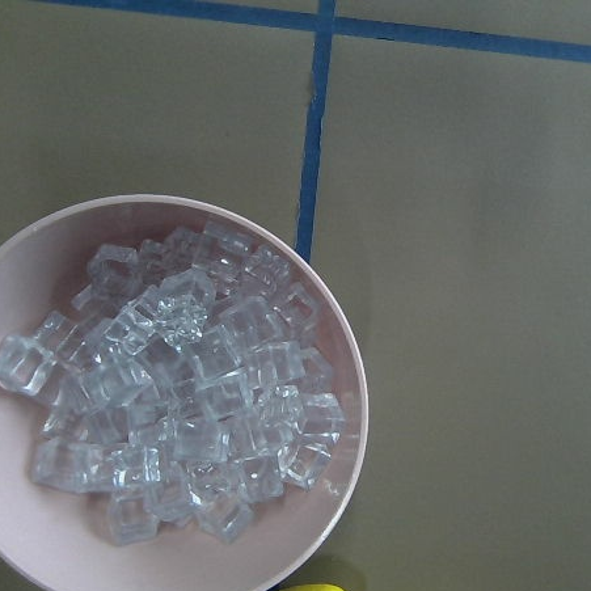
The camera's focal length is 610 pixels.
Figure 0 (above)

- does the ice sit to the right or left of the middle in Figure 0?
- Left
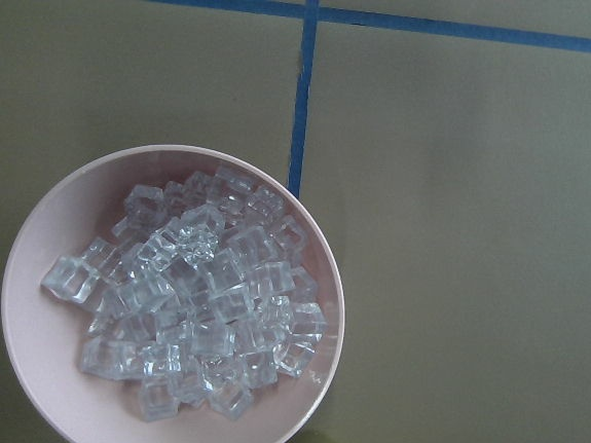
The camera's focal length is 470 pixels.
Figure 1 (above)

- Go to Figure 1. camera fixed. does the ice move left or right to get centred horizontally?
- Right
